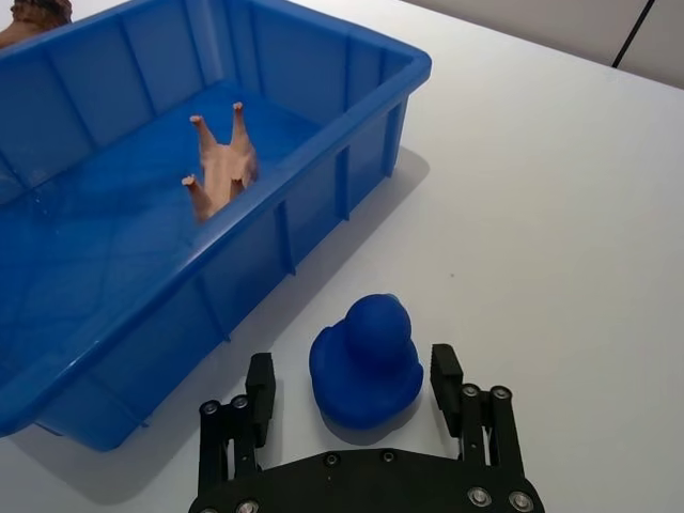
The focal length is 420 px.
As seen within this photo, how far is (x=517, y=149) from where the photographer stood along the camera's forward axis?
0.30 m

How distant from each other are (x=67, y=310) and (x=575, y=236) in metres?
0.28

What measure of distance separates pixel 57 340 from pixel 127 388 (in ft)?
0.21

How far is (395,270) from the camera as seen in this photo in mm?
229

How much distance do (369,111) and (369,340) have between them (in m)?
0.11

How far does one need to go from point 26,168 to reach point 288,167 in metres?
0.17

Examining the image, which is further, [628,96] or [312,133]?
[628,96]

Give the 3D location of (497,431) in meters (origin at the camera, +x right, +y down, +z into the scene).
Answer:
(0.052, 0.058, 0.138)

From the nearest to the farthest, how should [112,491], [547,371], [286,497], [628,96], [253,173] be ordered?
1. [286,497]
2. [112,491]
3. [547,371]
4. [253,173]
5. [628,96]

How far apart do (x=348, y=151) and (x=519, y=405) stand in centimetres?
13.9

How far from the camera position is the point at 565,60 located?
1.204 feet

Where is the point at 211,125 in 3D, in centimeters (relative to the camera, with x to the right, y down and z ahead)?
(-8.9, -9.1, 29.0)

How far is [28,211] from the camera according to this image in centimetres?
23.5

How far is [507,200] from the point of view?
266 mm

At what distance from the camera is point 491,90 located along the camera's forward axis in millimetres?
340

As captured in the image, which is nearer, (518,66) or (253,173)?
(253,173)

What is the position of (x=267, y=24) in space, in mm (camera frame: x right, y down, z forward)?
(-45, -146, 262)

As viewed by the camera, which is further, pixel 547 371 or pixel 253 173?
pixel 253 173

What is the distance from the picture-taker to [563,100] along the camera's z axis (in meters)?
0.33

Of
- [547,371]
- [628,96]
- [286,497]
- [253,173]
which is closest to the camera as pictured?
[286,497]

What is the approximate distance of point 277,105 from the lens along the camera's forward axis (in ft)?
1.00

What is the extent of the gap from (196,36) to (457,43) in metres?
0.23

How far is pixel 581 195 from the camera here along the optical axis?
27.2 cm
